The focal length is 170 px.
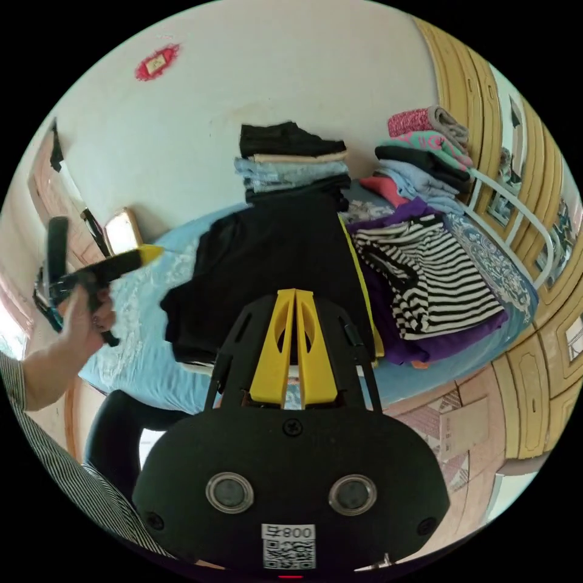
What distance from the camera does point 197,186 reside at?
836 millimetres

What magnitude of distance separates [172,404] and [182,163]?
47.44 inches

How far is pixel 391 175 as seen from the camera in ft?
2.074

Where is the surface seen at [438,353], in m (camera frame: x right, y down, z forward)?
(0.269, 0.106, 0.242)

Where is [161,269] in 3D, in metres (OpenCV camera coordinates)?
(-0.694, -0.141, 0.729)

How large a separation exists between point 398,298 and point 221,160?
3.636 ft

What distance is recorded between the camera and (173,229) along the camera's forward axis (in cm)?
98.9

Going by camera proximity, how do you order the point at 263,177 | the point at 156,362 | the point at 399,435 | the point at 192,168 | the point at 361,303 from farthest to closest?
the point at 192,168
the point at 263,177
the point at 156,362
the point at 361,303
the point at 399,435

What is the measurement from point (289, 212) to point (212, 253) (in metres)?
0.207

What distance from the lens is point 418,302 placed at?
29.2cm

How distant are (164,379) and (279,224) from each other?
0.536 meters

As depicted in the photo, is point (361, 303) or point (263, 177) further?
point (263, 177)

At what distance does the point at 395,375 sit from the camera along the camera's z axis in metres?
0.321

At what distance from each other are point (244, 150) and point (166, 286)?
0.633 metres

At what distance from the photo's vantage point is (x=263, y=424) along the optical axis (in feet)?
0.148

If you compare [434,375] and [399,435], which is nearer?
[399,435]

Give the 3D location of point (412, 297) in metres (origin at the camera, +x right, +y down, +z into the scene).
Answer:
(0.240, 0.001, 0.299)

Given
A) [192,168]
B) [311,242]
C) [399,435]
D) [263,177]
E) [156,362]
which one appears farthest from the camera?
[192,168]

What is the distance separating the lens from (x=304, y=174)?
0.509 metres

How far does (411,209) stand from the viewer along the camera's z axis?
0.471 metres

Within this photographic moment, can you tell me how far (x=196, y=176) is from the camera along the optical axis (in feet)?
2.590

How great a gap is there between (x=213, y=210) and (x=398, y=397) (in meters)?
1.308

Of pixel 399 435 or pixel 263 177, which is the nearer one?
pixel 399 435
